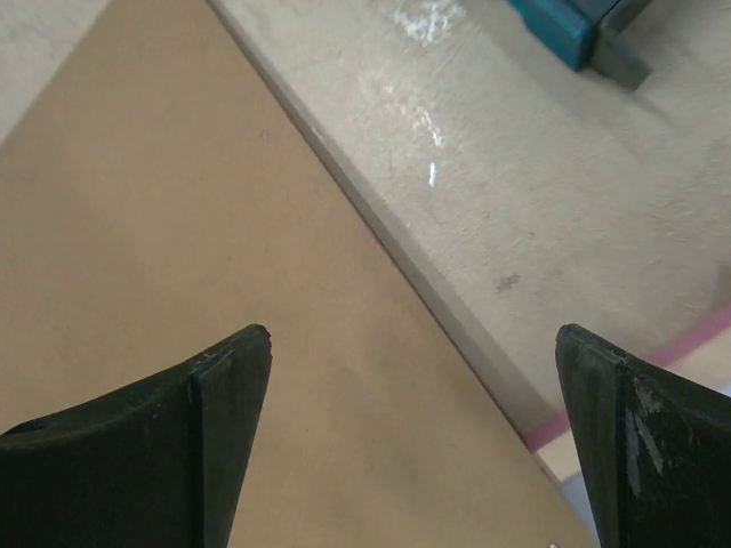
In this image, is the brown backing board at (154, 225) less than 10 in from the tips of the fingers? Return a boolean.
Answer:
True
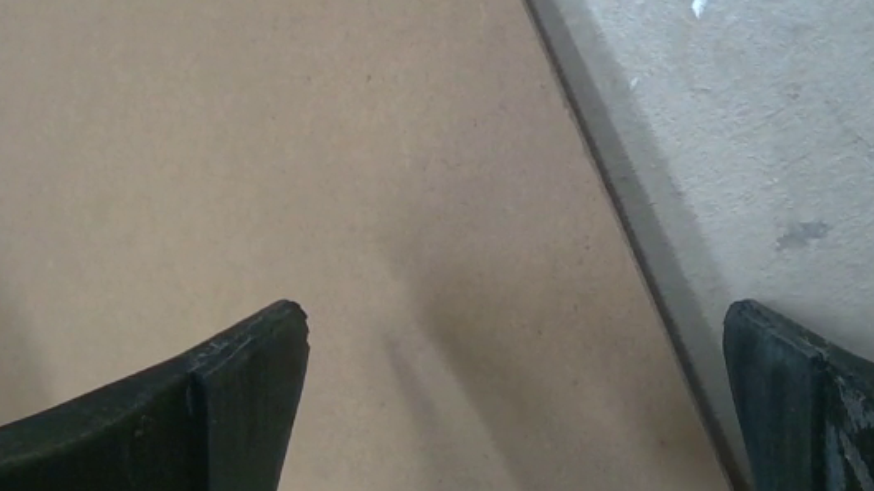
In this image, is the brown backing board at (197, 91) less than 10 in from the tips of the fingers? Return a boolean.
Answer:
True
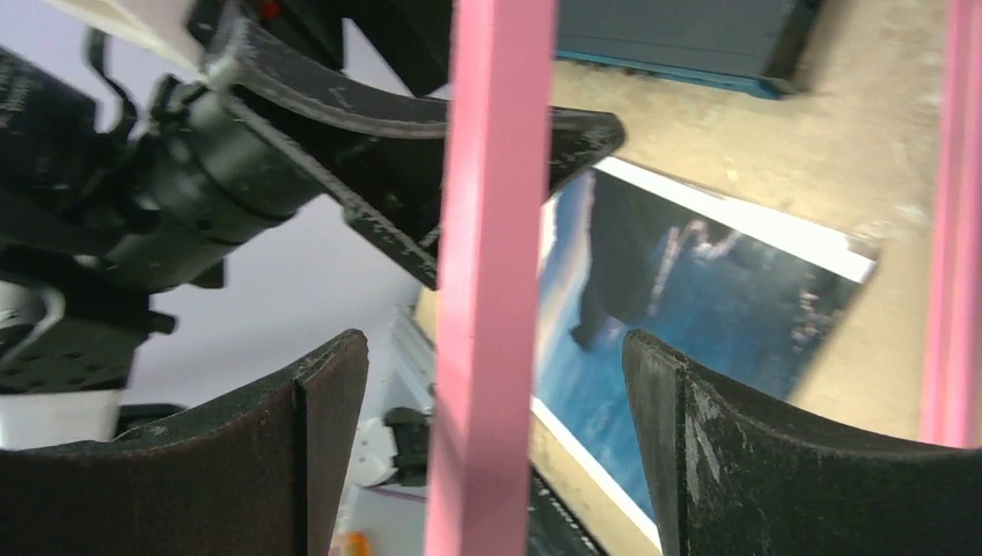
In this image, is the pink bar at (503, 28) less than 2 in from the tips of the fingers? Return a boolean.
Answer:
False
